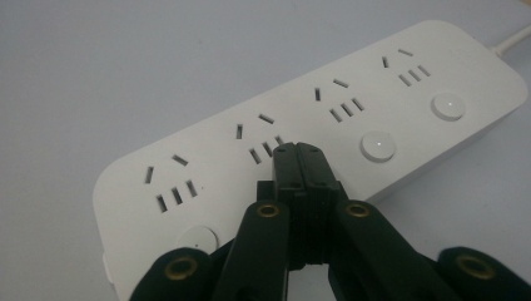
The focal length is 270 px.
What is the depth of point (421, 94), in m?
0.13
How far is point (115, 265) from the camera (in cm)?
9.7
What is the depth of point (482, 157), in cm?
15.0
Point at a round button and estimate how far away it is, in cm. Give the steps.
Pixel: (378, 146)
Edges: (361, 147), (395, 147)
Size in the image = 395 - 361 = 34 px
True size ~ 1.5 cm
Depth = focal length * true size / size in the image = 270 * 1.5 / 34 = 11.9 cm
